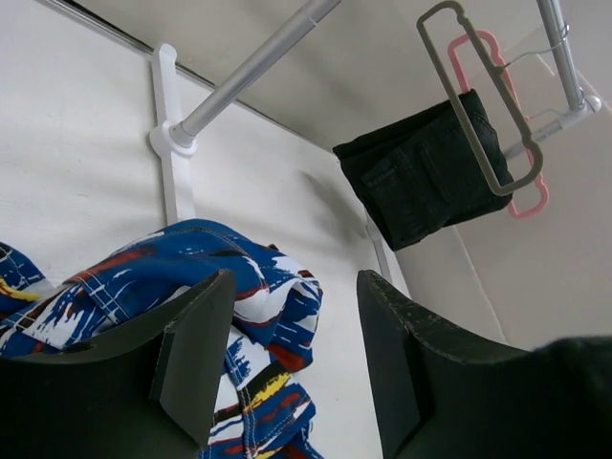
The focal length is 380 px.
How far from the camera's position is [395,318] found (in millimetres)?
91

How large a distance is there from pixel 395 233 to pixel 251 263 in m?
0.411

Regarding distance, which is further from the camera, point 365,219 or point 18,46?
point 365,219

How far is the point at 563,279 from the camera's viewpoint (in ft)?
2.437

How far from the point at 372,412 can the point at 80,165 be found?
52.2cm

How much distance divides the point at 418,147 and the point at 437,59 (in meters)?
0.144

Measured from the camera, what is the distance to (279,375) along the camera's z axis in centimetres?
36.1

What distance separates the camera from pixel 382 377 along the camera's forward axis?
100 mm

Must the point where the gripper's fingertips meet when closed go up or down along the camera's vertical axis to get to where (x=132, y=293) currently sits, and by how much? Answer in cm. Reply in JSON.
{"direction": "down", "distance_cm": 2.8}

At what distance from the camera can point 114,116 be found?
0.464m

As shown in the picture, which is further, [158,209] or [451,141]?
[451,141]

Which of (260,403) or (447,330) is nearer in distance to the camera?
(447,330)

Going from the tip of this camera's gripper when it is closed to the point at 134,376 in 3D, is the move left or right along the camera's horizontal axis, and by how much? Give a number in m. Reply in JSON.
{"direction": "left", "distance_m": 0.025}

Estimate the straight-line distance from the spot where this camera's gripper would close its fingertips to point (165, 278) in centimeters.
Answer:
18.1

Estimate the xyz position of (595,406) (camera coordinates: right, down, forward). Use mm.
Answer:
(24, 15, 31)

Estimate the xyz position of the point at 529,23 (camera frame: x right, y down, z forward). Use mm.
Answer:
(458, -439, 768)

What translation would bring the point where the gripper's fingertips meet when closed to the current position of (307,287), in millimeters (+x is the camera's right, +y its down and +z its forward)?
(5, 42, 264)

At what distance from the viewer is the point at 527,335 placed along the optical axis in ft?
2.522

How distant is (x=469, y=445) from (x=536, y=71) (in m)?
0.997

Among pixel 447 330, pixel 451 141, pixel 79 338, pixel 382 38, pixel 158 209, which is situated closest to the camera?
pixel 447 330

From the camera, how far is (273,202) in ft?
2.097

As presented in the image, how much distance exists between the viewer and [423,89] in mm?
862

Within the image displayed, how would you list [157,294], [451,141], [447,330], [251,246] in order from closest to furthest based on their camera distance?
[447,330] < [157,294] < [251,246] < [451,141]

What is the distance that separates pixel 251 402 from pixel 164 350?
26.1 cm

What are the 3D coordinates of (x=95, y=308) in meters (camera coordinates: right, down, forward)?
(-0.152, 0.052, 0.264)

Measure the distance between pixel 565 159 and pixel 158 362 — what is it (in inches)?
35.99

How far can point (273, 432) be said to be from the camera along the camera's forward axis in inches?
12.92
